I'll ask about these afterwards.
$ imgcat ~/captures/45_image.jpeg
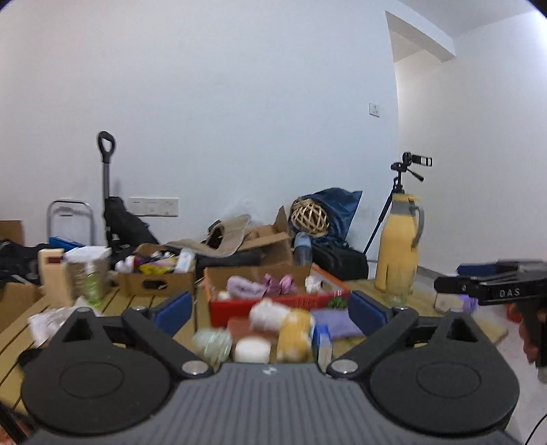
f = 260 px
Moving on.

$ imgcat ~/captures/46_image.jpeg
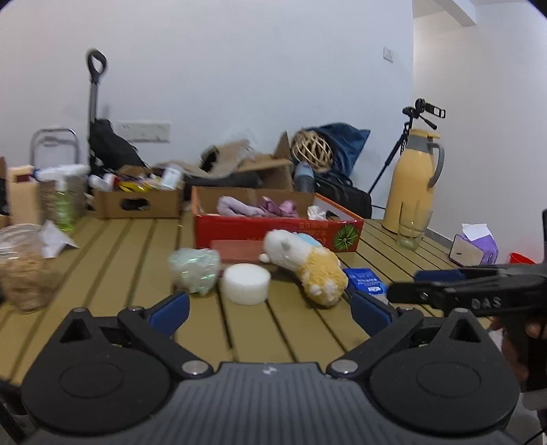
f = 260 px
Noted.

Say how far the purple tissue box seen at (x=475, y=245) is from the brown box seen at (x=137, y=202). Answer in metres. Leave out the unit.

0.804

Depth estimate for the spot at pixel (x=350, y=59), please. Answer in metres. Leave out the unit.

1.139

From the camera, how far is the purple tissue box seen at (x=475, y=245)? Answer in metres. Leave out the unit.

0.461

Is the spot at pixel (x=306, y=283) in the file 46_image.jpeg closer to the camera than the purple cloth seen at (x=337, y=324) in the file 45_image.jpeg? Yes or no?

Yes.

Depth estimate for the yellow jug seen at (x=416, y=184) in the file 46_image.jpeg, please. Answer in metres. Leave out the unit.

0.612

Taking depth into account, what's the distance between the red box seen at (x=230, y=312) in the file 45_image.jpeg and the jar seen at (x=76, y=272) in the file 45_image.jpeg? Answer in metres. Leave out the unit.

0.420

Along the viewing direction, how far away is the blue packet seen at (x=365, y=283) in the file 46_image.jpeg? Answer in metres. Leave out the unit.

0.346

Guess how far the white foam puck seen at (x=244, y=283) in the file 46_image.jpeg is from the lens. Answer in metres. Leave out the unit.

0.303

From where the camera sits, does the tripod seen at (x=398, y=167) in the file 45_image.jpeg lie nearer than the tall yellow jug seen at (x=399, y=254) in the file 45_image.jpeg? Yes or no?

No.

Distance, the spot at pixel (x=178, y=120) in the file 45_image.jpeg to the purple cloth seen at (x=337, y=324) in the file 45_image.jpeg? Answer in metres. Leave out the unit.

1.163

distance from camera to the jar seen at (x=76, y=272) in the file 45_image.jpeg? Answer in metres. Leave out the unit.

0.505

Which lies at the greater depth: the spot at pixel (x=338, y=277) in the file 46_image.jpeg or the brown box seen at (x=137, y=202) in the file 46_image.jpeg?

brown box seen at (x=137, y=202) in the file 46_image.jpeg

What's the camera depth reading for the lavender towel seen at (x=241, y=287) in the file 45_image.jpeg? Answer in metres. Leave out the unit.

0.646

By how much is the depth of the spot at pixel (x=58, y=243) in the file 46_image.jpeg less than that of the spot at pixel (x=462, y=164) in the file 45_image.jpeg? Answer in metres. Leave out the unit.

1.487

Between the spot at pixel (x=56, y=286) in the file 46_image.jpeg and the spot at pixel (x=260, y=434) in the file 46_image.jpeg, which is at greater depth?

spot at pixel (x=56, y=286) in the file 46_image.jpeg

